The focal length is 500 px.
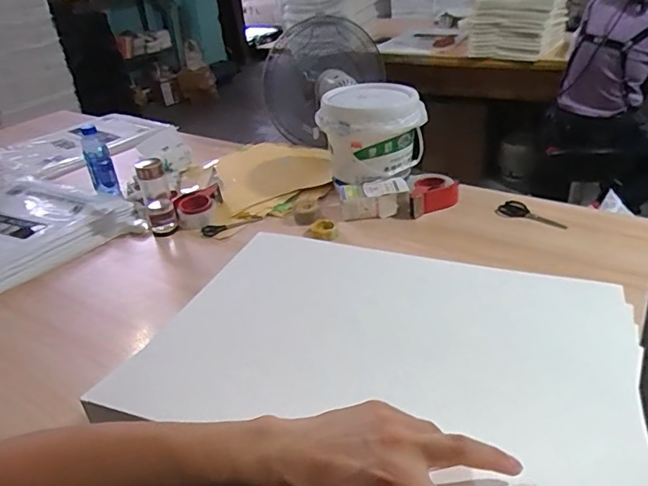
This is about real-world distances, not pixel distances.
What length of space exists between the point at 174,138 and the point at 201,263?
61.3cm

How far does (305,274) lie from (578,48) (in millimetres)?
1843

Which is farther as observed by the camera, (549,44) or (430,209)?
(549,44)

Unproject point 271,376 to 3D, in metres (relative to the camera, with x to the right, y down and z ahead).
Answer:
(-0.072, 0.182, 0.684)

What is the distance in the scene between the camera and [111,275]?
115.9cm

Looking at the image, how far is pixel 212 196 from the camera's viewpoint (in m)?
1.315

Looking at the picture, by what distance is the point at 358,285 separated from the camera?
0.717 metres

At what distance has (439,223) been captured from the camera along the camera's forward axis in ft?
4.026

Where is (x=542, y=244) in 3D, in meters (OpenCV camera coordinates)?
(0.491, 0.002, 1.124)

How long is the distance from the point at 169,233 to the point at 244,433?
0.966 meters

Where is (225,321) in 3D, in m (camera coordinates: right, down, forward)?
(-0.136, 0.108, 0.691)

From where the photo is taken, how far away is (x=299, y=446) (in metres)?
0.375

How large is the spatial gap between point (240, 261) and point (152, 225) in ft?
2.078

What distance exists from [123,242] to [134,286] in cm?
18.0

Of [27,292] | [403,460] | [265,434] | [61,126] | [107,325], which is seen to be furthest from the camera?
[61,126]

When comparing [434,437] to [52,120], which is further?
[52,120]

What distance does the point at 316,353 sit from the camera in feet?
2.289

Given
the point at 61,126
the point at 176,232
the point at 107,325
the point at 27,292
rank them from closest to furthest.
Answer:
the point at 107,325 → the point at 27,292 → the point at 176,232 → the point at 61,126

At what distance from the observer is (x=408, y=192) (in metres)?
1.268

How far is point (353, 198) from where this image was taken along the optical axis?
1258 millimetres

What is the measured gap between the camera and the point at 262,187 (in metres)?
1.452

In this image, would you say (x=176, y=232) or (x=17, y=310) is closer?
(x=17, y=310)

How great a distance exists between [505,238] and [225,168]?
86.0 centimetres
